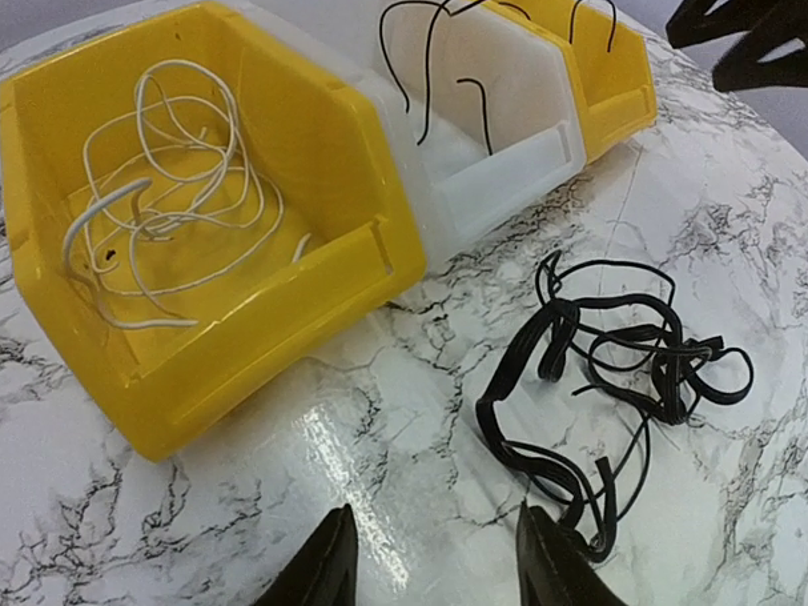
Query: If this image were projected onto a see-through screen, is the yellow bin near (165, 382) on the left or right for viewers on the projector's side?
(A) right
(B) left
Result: (B) left
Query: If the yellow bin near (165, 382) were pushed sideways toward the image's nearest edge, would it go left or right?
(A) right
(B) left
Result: (B) left
